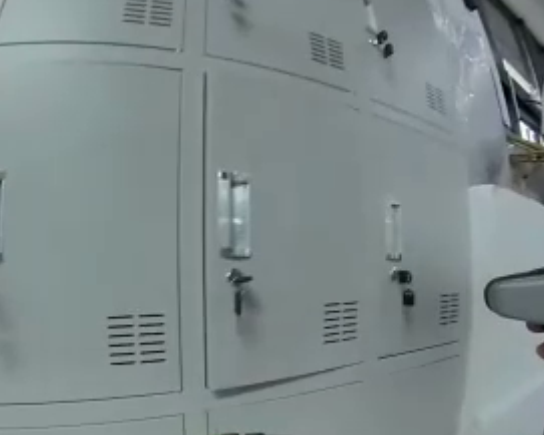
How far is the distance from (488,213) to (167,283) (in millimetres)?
671

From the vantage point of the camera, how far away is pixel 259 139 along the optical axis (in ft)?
1.401

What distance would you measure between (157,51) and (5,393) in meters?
0.474

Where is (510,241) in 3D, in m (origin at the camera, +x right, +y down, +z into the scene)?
(0.556, 0.031, 0.624)

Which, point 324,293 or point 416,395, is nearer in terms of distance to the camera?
point 324,293

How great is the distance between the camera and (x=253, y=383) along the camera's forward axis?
14.27 inches

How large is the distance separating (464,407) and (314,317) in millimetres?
503

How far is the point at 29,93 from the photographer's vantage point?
0.305 m

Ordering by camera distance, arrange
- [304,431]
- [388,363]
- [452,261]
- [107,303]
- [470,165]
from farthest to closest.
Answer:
1. [470,165]
2. [452,261]
3. [388,363]
4. [304,431]
5. [107,303]

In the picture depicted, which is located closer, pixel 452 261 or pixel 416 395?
pixel 416 395

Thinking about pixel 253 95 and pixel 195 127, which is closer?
pixel 195 127

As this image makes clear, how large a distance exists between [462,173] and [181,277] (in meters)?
0.648

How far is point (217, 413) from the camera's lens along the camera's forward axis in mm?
334

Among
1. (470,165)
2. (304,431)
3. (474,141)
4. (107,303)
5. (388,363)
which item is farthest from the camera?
(474,141)

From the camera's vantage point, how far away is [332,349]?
0.424 m

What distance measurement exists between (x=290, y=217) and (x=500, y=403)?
691 mm

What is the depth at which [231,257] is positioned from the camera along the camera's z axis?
1.236ft

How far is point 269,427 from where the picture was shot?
0.361 m

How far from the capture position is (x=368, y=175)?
0.509 metres

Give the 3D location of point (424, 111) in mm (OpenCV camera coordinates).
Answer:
(319, -232, 621)

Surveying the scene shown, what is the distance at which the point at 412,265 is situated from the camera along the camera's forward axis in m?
0.530

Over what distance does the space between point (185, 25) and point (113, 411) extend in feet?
1.745

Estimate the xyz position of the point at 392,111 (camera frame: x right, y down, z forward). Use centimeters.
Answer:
(22.6, -20.6, 56.9)
